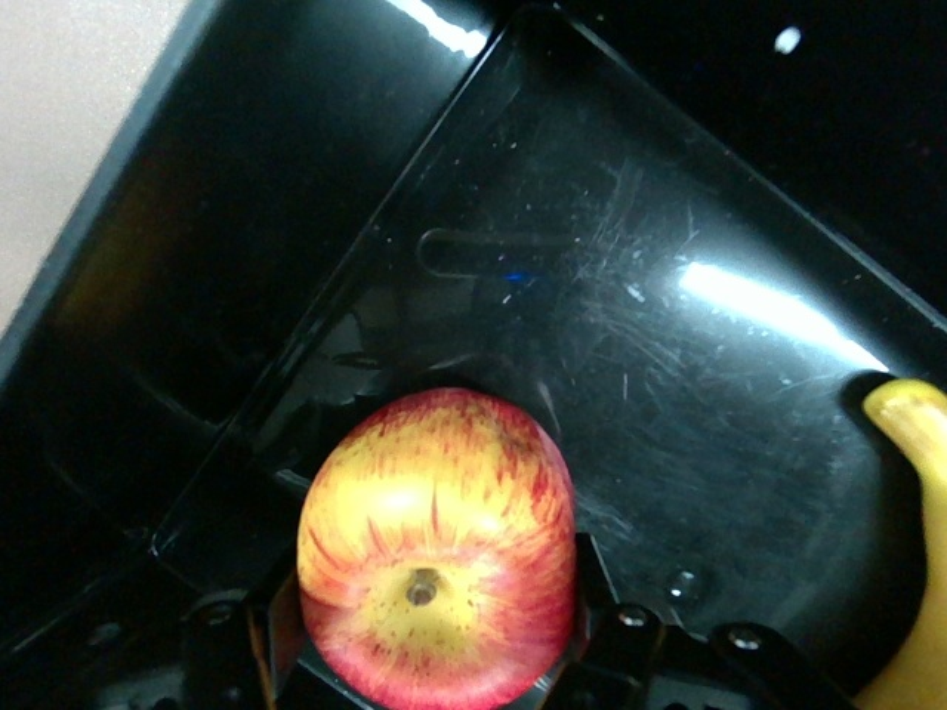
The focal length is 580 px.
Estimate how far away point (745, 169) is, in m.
0.162
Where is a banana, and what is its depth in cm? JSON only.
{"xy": [906, 407], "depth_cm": 15.8}
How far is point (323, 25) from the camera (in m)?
0.090
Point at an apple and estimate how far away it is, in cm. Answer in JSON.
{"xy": [435, 546], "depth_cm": 11.5}
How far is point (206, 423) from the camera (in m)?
0.169
